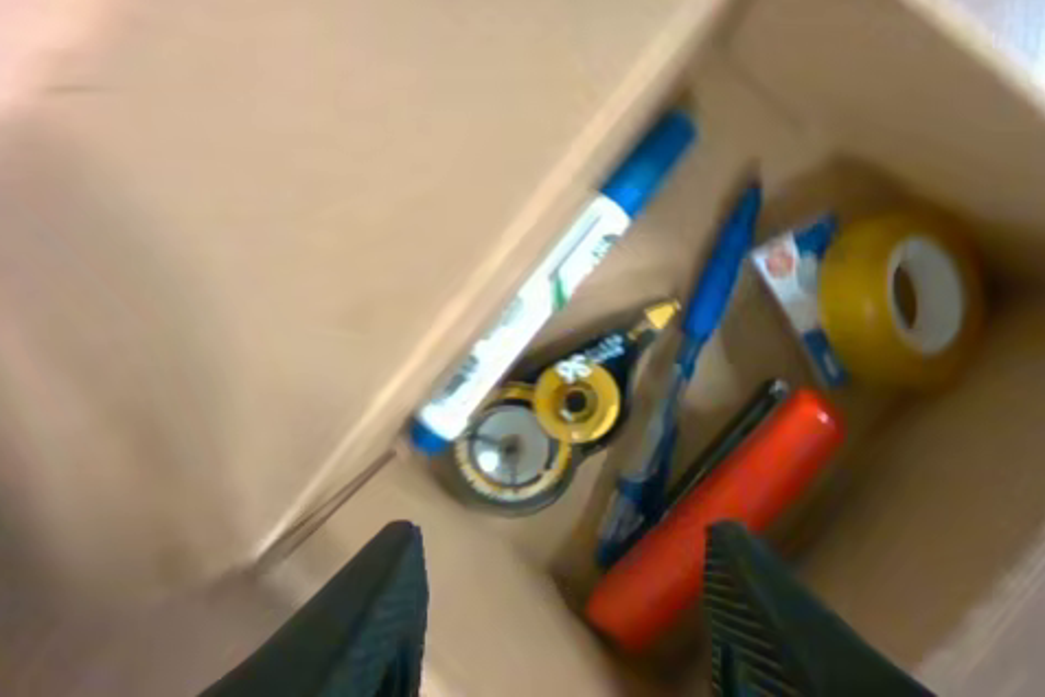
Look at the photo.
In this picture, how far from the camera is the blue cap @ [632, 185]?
It's roughly 9.3 inches from the lens.
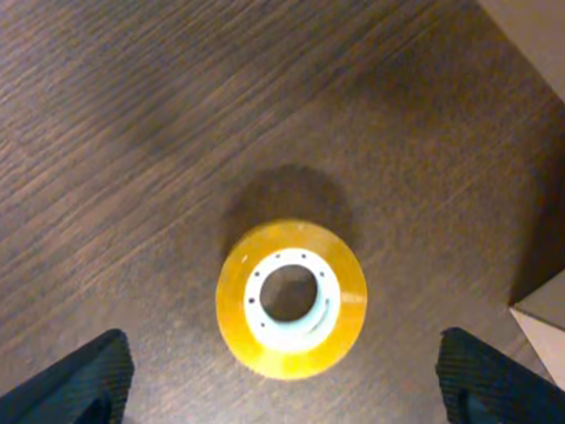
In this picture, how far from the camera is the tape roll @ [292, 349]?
It's roughly 5.4 inches from the lens.
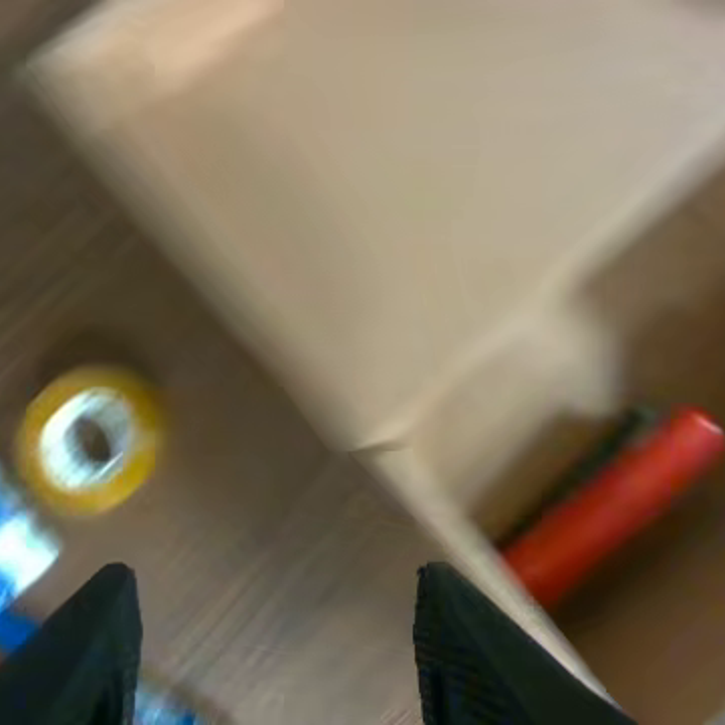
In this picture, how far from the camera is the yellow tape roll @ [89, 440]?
It's roughly 10.7 inches from the lens.
